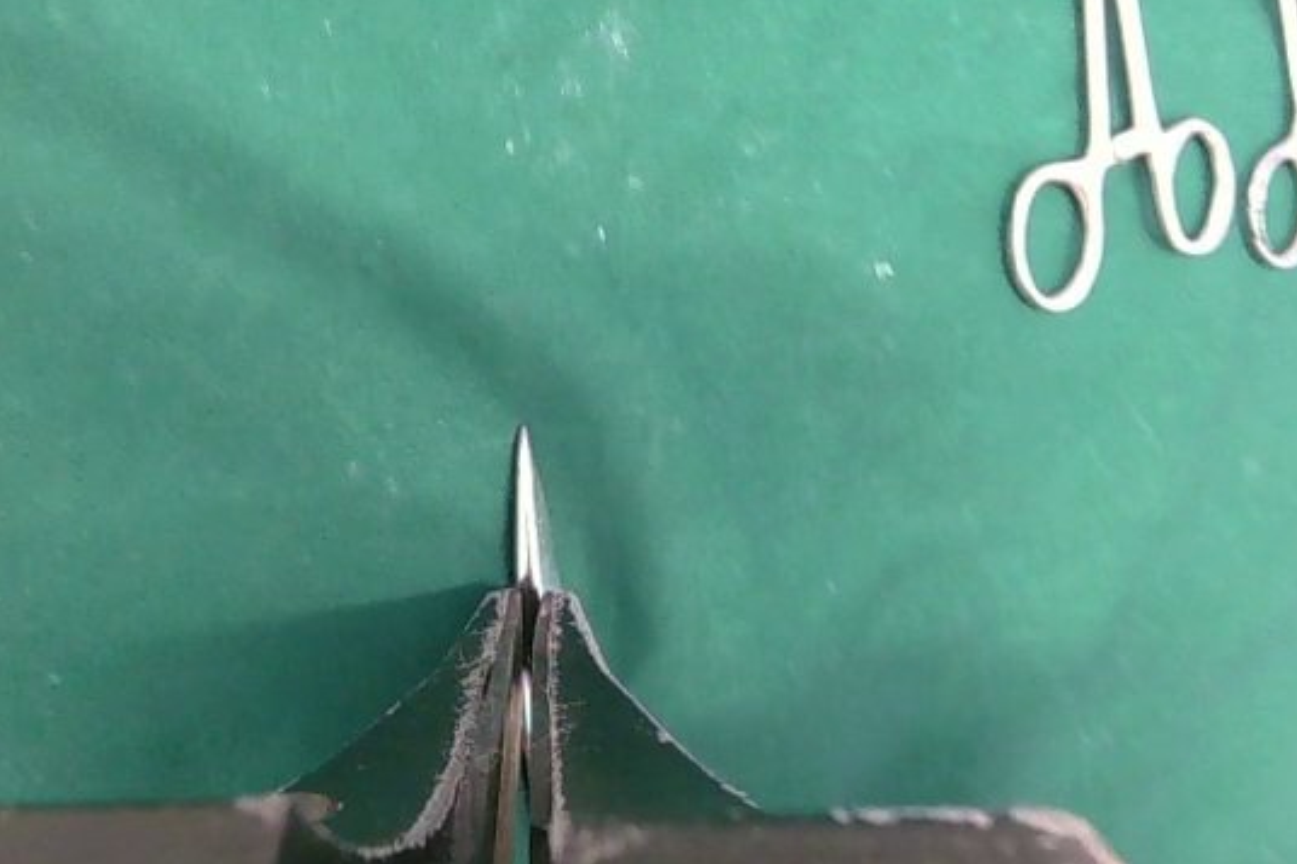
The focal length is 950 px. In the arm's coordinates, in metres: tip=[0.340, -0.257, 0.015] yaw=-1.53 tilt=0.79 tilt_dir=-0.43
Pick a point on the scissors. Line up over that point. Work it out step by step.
Scissors: at (1155, 141)
Going straight down, the gripper lands at: (534, 606)
Gap right in the image ≈ 0.136 m
Gap up in the image ≈ 0.081 m
Image right, in the arm's axes = (cos(yaw), sin(yaw)) = (cos(-1.53), sin(-1.53)) = (0.041, -0.999)
Image up, in the arm's axes = (-sin(yaw), cos(yaw)) = (0.999, 0.041)
Move = gap right * image right + gap up * image up = 0.136 * (0.041, -0.999) + 0.081 * (0.999, 0.041) = (0.086, -0.133) m
Goal = tip + move = (0.340, -0.257) + (0.086, -0.133) = (0.426, -0.390) m
Length of the move = sqrt(0.086^2 + (-0.133)^2) = 0.158 m
Already lined up (within 0.02 m)? 0.158 >= 0.02, so no
